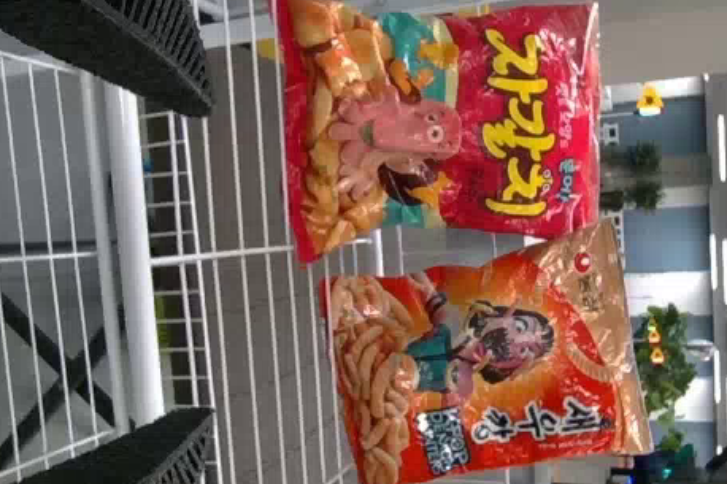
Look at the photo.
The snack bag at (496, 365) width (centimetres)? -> approx. 14.7 centimetres
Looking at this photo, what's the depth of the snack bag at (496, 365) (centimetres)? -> approx. 42.2 centimetres
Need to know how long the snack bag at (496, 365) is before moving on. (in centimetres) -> approx. 20.6 centimetres
